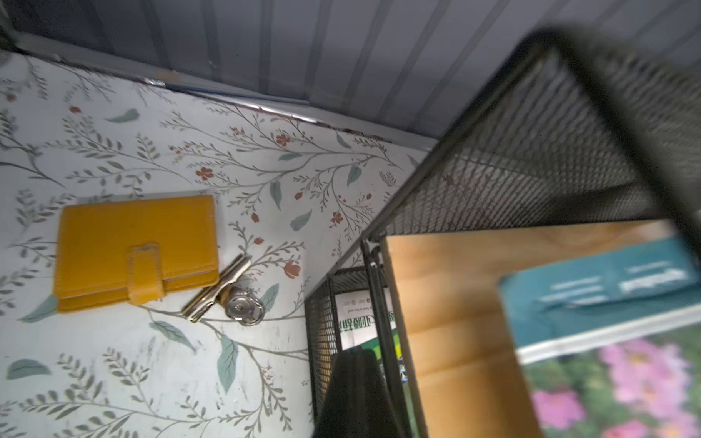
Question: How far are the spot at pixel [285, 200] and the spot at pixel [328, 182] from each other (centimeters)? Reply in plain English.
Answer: Straight-line distance, the spot at pixel [285, 200] to the spot at pixel [328, 182]: 5.7 centimetres.

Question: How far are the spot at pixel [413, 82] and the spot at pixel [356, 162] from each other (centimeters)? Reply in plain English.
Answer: Straight-line distance, the spot at pixel [413, 82] to the spot at pixel [356, 162]: 12.7 centimetres.

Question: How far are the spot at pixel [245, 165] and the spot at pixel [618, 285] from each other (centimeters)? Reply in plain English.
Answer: Straight-line distance, the spot at pixel [245, 165] to the spot at pixel [618, 285]: 29.5 centimetres.

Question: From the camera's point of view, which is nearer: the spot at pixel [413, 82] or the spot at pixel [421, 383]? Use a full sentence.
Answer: In this photo, of the spot at pixel [413, 82] and the spot at pixel [421, 383], the one closer to the camera is the spot at pixel [421, 383].

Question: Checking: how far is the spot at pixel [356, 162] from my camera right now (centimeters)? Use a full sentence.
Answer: Measured from the camera, the spot at pixel [356, 162] is 33.4 centimetres away.

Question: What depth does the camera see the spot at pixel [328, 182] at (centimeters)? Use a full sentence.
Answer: The spot at pixel [328, 182] is at a depth of 31.1 centimetres.

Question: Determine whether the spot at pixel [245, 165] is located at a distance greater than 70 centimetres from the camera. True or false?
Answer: False

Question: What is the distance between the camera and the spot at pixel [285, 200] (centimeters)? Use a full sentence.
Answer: As far as I can tell, the spot at pixel [285, 200] is 28.4 centimetres from the camera.

